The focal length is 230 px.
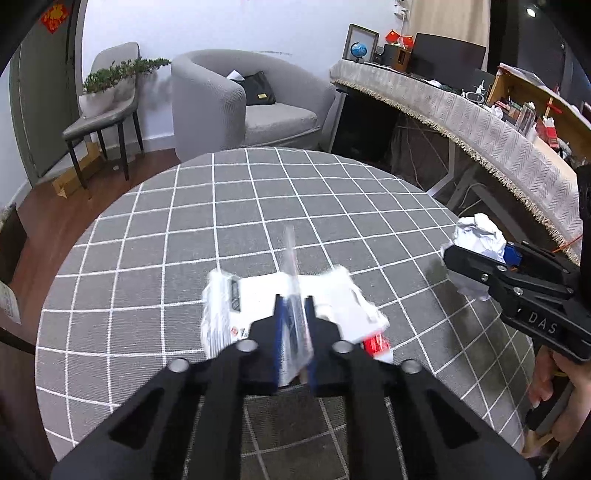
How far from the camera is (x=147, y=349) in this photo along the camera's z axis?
10.3 cm

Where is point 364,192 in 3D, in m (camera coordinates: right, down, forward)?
(0.081, -0.061, 0.249)

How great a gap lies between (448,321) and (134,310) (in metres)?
0.232

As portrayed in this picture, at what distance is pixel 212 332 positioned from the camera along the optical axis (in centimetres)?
11.3

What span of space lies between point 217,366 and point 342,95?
1.478 metres

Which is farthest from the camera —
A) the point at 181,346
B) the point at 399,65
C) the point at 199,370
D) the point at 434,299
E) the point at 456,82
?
the point at 399,65

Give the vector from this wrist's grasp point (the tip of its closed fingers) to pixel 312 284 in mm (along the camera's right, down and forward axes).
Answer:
(12, -9, 15)

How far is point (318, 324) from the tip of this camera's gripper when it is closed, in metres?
0.040

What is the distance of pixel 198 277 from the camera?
0.143m

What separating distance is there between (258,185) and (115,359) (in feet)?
0.646

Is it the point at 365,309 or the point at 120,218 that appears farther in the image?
the point at 120,218

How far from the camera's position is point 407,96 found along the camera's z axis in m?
0.758

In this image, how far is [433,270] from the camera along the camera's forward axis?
182 millimetres

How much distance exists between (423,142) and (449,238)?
4.378 feet

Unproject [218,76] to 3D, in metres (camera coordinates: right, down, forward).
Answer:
(-0.252, -0.563, 0.576)

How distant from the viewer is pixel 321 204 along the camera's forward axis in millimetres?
218

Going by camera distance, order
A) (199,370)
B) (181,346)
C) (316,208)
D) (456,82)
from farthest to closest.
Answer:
(456,82), (316,208), (181,346), (199,370)

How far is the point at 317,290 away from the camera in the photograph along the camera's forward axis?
141mm

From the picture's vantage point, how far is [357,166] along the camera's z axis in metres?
0.291

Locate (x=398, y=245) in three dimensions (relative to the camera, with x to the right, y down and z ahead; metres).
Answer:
(0.098, 0.001, 0.197)

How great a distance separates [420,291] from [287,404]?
0.134 metres

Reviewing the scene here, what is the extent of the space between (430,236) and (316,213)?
0.428 feet

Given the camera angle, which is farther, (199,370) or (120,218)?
(120,218)

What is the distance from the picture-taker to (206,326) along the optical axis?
11.5 cm

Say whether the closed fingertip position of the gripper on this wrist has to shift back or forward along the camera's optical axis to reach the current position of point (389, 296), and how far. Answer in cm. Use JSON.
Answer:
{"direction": "forward", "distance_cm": 2.6}

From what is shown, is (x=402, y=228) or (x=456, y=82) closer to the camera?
(x=402, y=228)

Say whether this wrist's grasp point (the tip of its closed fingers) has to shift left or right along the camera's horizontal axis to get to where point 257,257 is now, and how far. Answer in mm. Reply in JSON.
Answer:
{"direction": "left", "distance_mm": 26}
